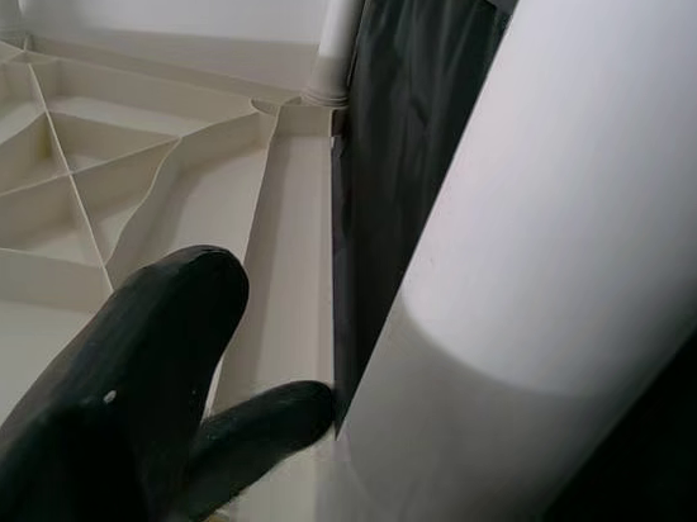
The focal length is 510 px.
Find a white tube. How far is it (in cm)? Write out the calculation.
Position in the image: (327, 88)
Opposite edges: (328, 4), (362, 11)
Apparent size = √((362 − 328)² + (11 − 4)²) = 35 px
Real size ≈ 3.3 cm
Distance = focal length × real size ÷ apparent size = 510 × 3.3 ÷ 35 = 48.1 cm
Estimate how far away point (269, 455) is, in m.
0.107
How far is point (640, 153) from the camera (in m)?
0.074
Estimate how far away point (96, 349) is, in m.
0.063
